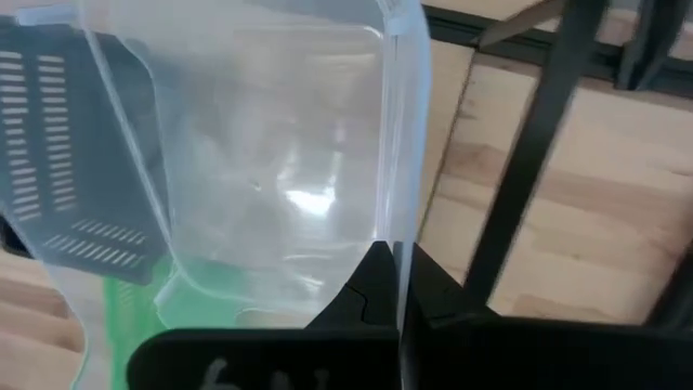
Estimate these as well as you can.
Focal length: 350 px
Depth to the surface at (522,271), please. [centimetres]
30.2 cm
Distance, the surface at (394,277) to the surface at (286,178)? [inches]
7.0 in
